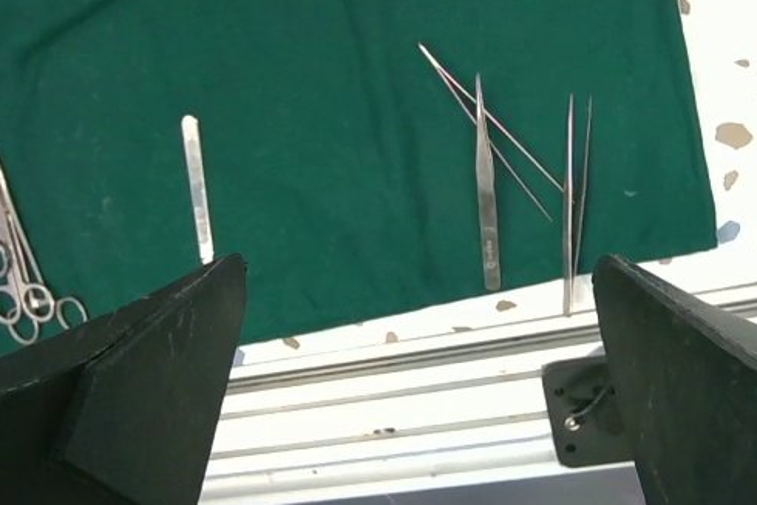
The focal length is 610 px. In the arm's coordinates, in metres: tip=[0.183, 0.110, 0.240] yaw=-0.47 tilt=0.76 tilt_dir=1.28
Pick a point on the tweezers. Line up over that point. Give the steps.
Tweezers: at (482, 152)
Spot straight below the gripper: (485, 179)
Error right in the picture ~ -0.002 m
Error up in the picture ~ 0.017 m
Picture right, in the arm's axes = (cos(yaw), sin(yaw)) = (cos(-0.47), sin(-0.47)) = (0.892, -0.453)
Picture up, in the arm's axes = (-sin(yaw), cos(yaw)) = (0.453, 0.892)
Move = error right * picture right + error up * picture up = -0.002 * (0.892, -0.453) + 0.017 * (0.453, 0.892) = (0.006, 0.016) m
Goal = tip + move = (0.183, 0.110) + (0.006, 0.016) = (0.189, 0.126) m
Distance to move = sqrt(0.006**2 + 0.016**2) = 0.017 m
Lined up before the move (within 0.02 m)? 0.017 < 0.02, so yes
